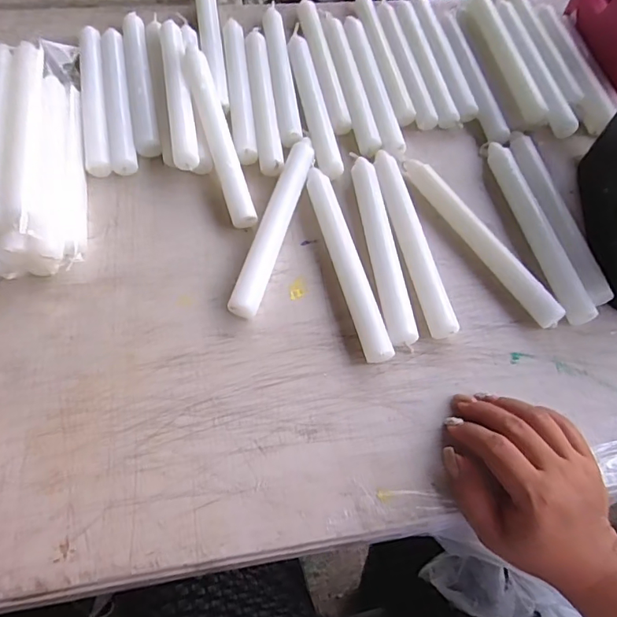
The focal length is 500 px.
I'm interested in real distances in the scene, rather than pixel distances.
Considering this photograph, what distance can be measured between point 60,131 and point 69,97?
0.183 ft

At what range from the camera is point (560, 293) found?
409 mm

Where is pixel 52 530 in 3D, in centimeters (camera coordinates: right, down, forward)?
(-16.1, 14.0, 31.9)

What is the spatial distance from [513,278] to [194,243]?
0.887 ft

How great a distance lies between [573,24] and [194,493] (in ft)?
2.102

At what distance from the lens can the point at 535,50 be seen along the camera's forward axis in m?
0.517

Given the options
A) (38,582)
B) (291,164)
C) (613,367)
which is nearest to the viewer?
(38,582)

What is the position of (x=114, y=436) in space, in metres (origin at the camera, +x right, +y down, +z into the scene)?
(-0.133, 0.088, 0.349)

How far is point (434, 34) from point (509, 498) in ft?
1.640

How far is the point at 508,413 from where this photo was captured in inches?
12.96

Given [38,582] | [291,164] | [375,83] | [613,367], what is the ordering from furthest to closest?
[375,83] → [291,164] → [613,367] → [38,582]

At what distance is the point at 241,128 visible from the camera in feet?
1.585

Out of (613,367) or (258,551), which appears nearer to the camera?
(258,551)

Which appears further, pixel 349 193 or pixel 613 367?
pixel 349 193

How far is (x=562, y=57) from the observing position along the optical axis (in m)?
0.511

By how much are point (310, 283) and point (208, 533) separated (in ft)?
0.663

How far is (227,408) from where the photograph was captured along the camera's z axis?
360 mm

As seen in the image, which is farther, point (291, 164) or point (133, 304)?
point (291, 164)

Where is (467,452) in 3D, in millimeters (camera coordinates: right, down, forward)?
(106, 96, 326)

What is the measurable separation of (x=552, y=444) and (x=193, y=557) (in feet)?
0.791

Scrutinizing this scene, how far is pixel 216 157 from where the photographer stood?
1.486ft

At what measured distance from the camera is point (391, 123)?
49.5cm

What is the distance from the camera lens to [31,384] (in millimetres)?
365
